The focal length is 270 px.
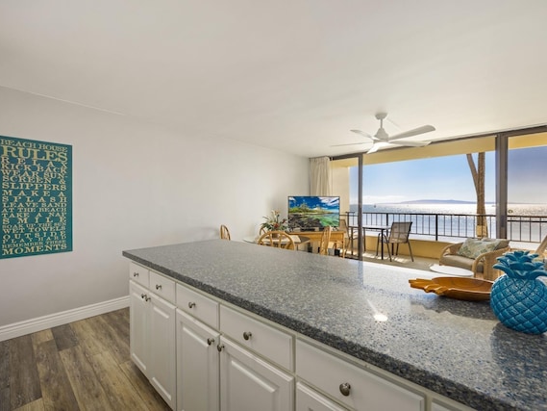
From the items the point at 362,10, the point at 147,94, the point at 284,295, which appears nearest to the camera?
the point at 284,295

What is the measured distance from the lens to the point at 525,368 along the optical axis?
635mm

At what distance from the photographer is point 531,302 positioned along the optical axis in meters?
0.78

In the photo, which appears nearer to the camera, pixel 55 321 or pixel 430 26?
pixel 430 26

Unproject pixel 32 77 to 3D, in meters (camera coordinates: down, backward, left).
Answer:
(-1.13, -2.36, 2.13)

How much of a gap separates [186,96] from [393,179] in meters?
6.93

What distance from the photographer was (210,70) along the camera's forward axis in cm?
228

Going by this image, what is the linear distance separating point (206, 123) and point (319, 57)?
2.12 meters

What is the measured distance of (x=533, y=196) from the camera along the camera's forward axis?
13.6 feet

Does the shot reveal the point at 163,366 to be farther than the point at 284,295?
Yes

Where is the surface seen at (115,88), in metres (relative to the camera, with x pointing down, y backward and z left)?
(-1.13, -2.59, 1.52)

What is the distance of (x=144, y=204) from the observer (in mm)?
3546

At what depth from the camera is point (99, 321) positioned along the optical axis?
9.68ft

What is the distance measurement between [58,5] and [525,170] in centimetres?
568

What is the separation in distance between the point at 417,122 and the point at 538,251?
2.67m

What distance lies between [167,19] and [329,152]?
4.65m

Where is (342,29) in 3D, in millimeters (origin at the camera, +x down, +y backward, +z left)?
(-1135, -1751, -445)

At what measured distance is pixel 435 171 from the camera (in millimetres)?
7516

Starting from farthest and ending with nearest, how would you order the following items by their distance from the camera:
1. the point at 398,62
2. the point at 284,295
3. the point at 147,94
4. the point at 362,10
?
the point at 147,94, the point at 398,62, the point at 362,10, the point at 284,295

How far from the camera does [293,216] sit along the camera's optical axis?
5533 mm

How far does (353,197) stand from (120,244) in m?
4.80

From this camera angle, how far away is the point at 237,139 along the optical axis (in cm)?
469

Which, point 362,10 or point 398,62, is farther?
point 398,62
